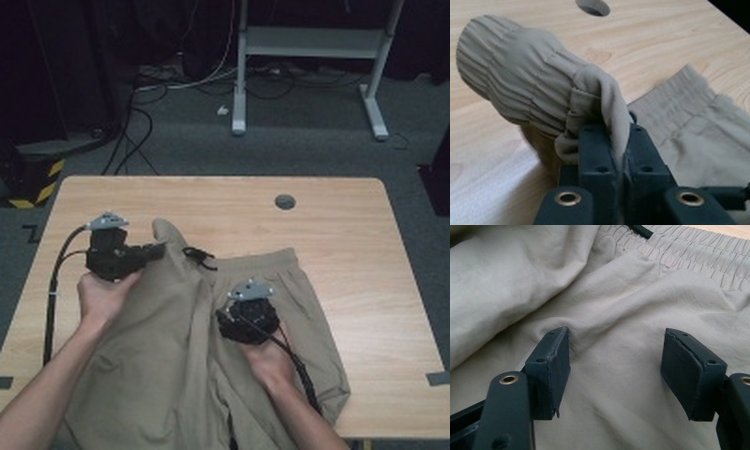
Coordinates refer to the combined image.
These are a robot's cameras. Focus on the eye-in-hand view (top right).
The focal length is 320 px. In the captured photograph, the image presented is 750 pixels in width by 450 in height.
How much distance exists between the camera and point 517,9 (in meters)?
0.37

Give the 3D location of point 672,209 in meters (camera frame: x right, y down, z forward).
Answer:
(0.016, 0.021, 0.069)

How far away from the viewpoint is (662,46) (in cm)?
43.3

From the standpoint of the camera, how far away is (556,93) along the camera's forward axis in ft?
0.39

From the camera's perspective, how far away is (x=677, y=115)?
33.9 cm

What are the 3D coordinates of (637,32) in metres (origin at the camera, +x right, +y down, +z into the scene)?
(0.049, -0.105, 0.433)

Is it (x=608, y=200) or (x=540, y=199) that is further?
(x=540, y=199)

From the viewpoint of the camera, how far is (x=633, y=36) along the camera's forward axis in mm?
424

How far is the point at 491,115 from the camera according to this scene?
26.4 cm

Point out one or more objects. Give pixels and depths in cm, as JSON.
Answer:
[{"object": "cloth", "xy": [617, 152], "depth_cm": 9.4}]

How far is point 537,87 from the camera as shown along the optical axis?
12.1cm

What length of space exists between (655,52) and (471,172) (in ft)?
0.92

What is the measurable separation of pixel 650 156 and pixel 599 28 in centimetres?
34.1

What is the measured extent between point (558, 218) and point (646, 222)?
27 millimetres

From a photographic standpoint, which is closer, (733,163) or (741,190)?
(741,190)

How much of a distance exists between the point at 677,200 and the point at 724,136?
291 millimetres

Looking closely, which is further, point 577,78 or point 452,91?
point 452,91

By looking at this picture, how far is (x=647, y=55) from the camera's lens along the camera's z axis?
1.335 ft
